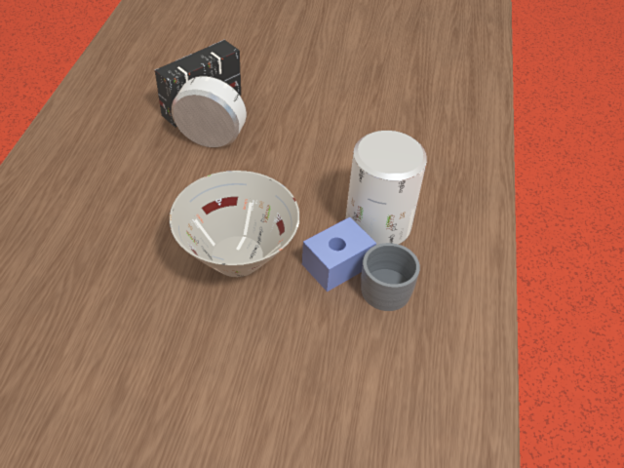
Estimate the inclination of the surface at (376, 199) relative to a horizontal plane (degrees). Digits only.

90

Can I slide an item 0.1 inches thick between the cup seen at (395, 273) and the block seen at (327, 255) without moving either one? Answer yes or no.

Yes.

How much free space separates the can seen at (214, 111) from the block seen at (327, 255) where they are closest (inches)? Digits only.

7.3

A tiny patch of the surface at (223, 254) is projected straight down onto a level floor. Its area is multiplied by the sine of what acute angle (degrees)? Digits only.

90

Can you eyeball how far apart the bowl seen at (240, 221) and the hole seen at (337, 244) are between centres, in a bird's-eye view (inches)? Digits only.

4.1

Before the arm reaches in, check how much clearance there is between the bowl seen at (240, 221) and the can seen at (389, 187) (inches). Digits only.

2.4

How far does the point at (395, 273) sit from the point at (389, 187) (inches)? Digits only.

3.8

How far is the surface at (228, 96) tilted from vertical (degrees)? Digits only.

50

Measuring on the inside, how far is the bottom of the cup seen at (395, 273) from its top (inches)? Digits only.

1.4

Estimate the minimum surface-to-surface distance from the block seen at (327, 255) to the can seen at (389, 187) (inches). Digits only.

0.2

